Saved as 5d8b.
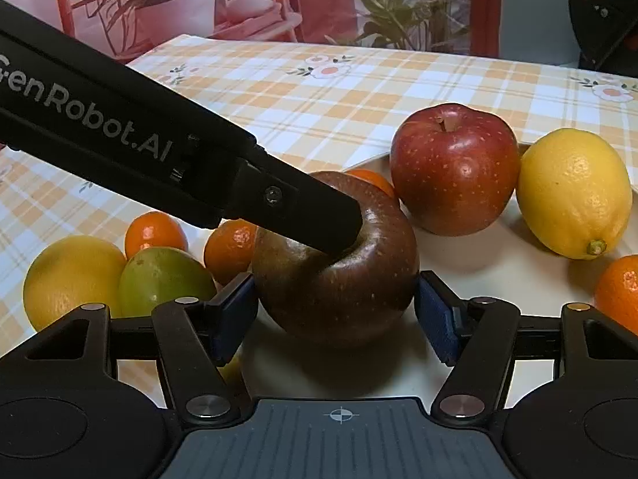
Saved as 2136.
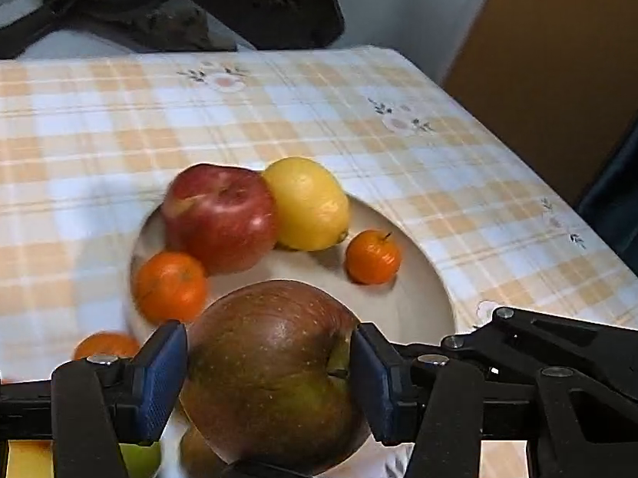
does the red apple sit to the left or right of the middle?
left
